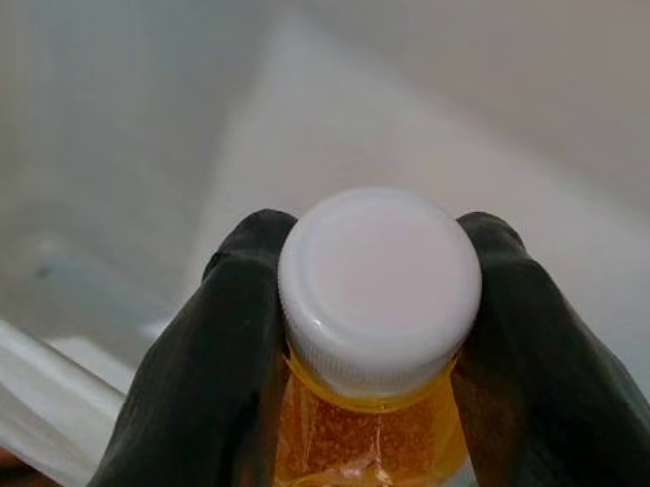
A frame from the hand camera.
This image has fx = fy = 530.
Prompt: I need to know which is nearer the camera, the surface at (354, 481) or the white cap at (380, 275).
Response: The white cap at (380, 275) is in front.

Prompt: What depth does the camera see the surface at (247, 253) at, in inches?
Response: Around 3.0 inches.

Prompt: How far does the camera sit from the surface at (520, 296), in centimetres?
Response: About 6.8 centimetres from the camera.

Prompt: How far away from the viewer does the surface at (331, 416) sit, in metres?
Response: 0.083 metres from the camera.

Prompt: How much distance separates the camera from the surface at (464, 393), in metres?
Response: Approximately 0.079 metres.

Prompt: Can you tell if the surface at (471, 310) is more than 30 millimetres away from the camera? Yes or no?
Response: yes

